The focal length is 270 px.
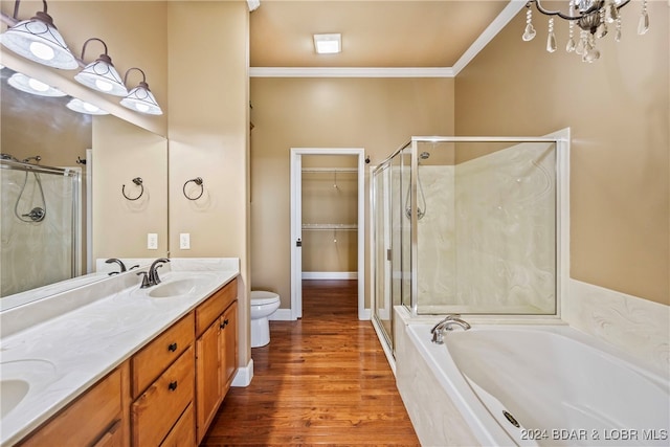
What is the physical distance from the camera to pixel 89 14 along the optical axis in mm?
1384

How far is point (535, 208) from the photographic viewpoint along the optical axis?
5.97 ft

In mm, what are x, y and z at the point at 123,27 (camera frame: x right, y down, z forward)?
(-1261, -1165, 1602)

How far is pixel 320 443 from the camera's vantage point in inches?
58.6

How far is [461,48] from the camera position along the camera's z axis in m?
2.69

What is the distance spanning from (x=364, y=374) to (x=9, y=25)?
8.75 ft

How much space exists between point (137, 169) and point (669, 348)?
113 inches

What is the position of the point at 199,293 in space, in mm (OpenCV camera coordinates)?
(-722, 374, 1435)

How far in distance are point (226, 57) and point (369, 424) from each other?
266cm

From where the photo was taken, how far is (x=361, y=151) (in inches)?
122

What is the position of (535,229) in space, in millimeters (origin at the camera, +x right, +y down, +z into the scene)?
(1356, 42, 1821)

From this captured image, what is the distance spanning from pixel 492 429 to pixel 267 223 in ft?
8.77

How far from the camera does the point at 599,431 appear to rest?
119cm

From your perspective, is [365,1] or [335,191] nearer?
[365,1]

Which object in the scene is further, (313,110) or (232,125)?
(313,110)

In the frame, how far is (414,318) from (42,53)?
7.42 ft

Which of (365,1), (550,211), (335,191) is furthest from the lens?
(335,191)

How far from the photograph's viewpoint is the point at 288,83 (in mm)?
3104

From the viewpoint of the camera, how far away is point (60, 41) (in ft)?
3.80

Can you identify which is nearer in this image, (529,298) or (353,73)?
(529,298)

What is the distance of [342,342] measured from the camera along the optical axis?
2.60 metres

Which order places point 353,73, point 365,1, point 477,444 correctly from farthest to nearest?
point 353,73, point 365,1, point 477,444

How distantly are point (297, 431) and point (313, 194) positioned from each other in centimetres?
385
